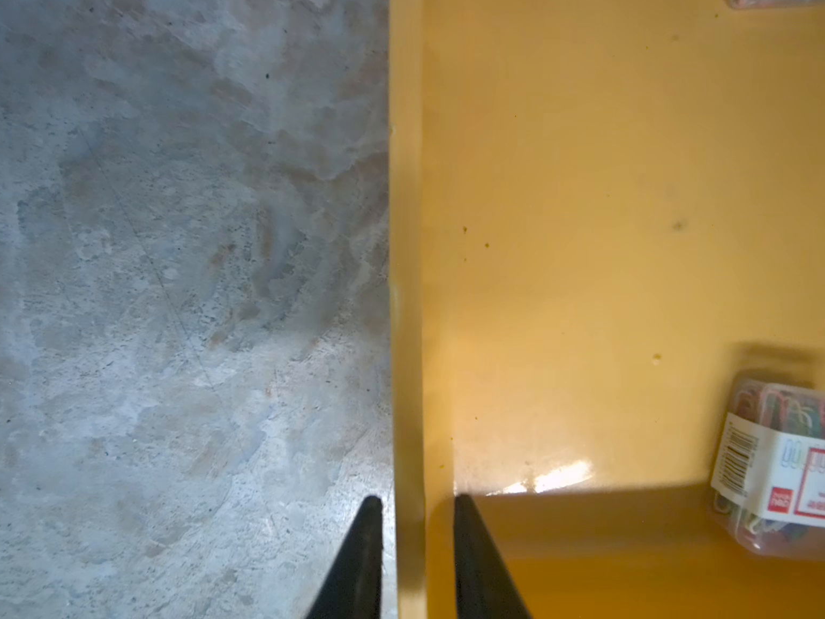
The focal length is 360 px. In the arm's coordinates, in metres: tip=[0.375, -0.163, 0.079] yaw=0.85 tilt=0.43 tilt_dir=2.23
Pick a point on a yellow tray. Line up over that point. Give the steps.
Yellow tray: pixel (664, 164)
Spot straight below the gripper: (404, 418)
Offset right in the picture ≈ 0.116 m
Offset up in the picture ≈ 0.104 m
Picture right, in the arm's axes = (cos(yaw), sin(yaw)) = (cos(0.85), sin(0.85)) = (0.660, 0.751)
Picture up, in the arm's axes = (-sin(yaw), cos(yaw)) = (-0.751, 0.660)
Move = offset right × picture right + offset up × picture up = 0.116 × (0.660, 0.751) + 0.104 × (-0.751, 0.660) = (-0.002, 0.156) m
Goal = tip + move = (0.375, -0.163) + (-0.002, 0.156) = (0.373, -0.007) m
Length of the move = √((-0.002)² + 0.156²) = 0.156 m
Lined up before the move (within 0.02 m)? 0.156 ≥ 0.02, so no
